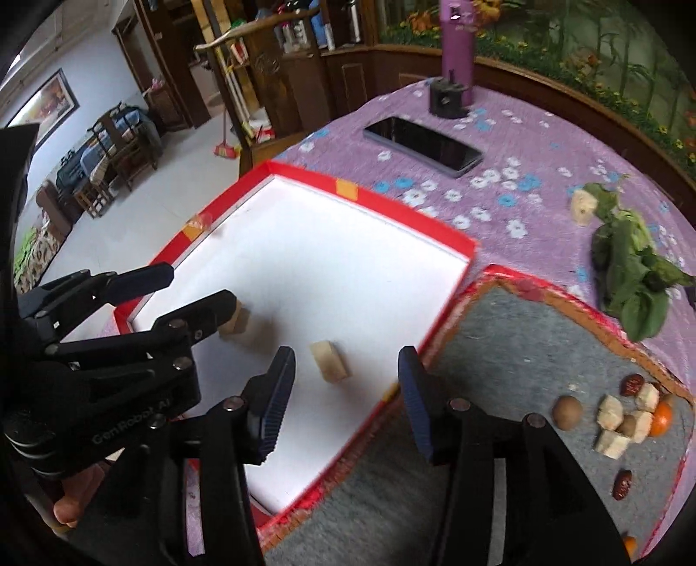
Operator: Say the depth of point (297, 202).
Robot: I'd estimate 279 millimetres.
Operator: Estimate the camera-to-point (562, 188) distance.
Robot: 248 millimetres or so.
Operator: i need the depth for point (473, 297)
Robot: It's 188 millimetres away.
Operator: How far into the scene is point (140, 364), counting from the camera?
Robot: About 68 millimetres from the camera.
